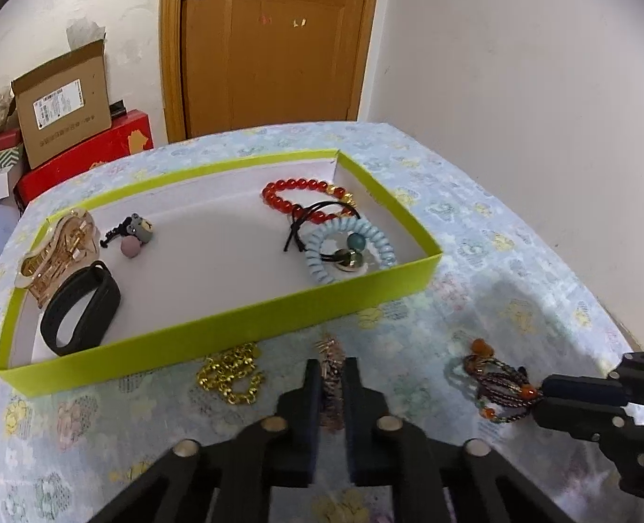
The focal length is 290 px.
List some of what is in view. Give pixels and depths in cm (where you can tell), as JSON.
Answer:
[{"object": "lime green tray", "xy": [221, 326], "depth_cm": 12.0}, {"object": "pink beaded bracelet", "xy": [329, 387]}, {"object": "red bead bracelet", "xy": [302, 194]}, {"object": "blue coil hair tie", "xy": [348, 248]}, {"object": "small charm", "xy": [135, 233], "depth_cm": 17.8}, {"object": "black band", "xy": [81, 315]}]

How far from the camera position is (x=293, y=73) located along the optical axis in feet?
3.02

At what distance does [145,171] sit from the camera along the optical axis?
0.28m

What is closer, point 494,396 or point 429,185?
point 494,396

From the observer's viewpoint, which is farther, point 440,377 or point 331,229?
point 331,229

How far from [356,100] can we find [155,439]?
1433mm

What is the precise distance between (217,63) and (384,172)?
77.9 cm

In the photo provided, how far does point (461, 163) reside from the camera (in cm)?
109.1

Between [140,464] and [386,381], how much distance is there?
5.00 inches

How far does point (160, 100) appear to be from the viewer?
691 mm

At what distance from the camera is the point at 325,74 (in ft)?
3.35

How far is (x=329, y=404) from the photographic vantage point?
0.11m

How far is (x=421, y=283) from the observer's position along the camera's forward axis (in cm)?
16.9

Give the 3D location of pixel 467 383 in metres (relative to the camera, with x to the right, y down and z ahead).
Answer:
(0.079, 0.064, 0.131)

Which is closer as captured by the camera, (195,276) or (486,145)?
(195,276)

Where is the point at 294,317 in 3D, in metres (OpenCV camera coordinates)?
(-0.014, 0.027, 0.139)

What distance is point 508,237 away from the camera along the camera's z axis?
0.24 metres

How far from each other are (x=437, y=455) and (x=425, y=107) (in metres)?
1.33
